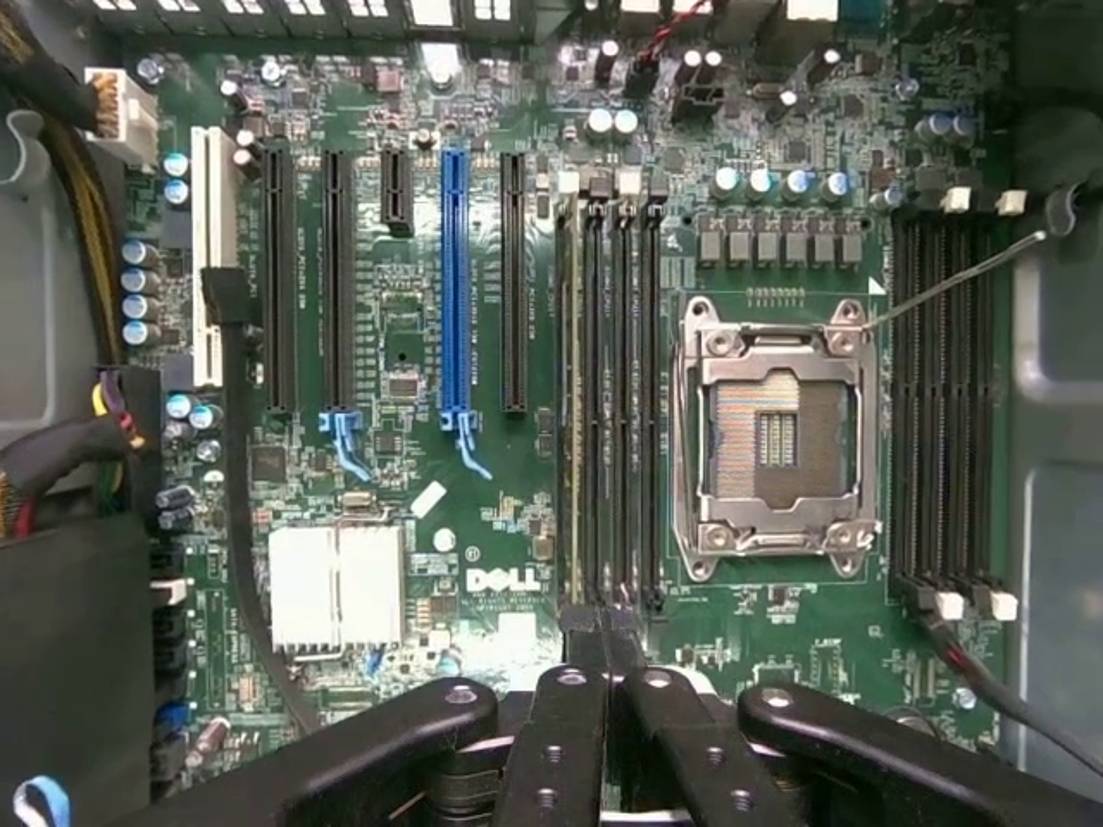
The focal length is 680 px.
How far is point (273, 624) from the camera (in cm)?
23.5
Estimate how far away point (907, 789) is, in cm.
8.3
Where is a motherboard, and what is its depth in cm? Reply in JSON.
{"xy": [576, 279], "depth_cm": 23.8}
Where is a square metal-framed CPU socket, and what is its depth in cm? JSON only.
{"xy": [776, 400], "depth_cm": 24.5}
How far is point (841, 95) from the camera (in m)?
0.25
